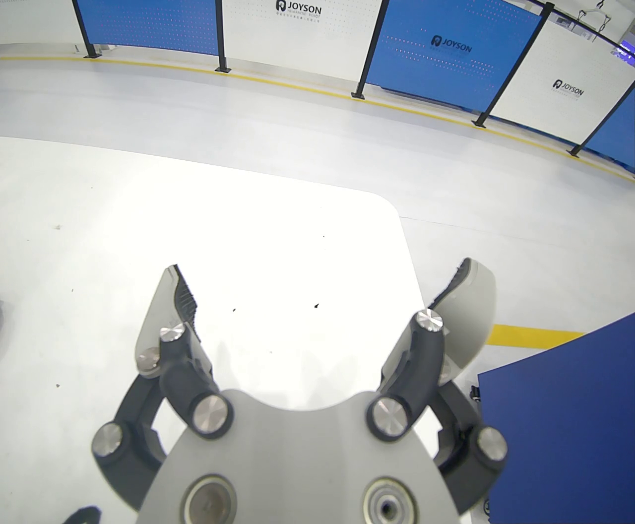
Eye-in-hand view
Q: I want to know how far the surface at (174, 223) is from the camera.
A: 32.3 cm
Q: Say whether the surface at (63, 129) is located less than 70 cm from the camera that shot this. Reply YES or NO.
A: NO
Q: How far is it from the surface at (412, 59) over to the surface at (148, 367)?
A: 305.0 cm
